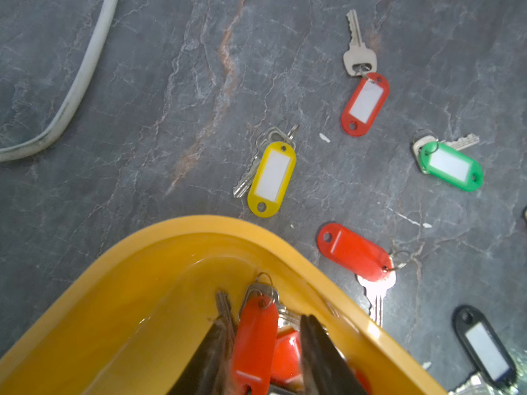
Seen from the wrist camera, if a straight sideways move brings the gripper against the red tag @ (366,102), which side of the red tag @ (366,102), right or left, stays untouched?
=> right
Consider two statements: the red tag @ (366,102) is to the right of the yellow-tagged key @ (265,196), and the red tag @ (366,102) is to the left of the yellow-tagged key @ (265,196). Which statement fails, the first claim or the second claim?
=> the second claim
